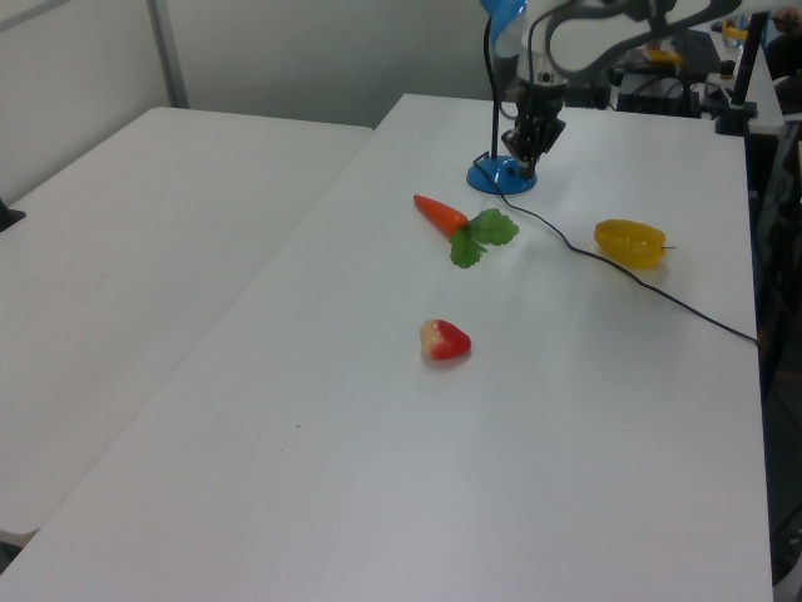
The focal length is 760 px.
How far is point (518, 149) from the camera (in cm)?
122.2
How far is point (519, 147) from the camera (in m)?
1.221
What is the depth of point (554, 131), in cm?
126.2
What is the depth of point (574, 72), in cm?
101.7
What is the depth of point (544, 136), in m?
1.237
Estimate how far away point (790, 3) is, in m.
0.909
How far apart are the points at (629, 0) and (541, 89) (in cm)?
23.1
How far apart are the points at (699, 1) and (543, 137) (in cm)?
36.6
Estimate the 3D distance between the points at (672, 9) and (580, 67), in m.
0.131
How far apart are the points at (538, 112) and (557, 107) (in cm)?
3.1
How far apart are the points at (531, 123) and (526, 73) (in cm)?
8.8
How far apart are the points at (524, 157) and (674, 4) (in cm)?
36.9
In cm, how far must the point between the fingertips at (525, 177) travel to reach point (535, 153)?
4.9
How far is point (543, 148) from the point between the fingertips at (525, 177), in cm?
5.7
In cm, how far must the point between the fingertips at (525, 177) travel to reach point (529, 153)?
5.8
